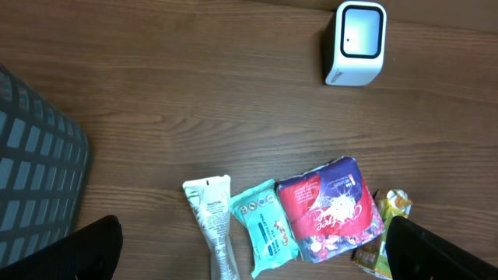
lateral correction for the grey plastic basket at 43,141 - left
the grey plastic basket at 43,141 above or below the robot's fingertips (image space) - above
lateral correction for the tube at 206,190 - left
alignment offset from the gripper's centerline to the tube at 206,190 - left 0.064 m, then down 0.158 m
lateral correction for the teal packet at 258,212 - right
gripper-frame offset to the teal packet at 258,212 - right 0.013 m, then down 0.194 m, then forward 0.226 m
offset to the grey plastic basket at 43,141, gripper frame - left 0.224 m, then down 0.048 m, then forward 0.173 m
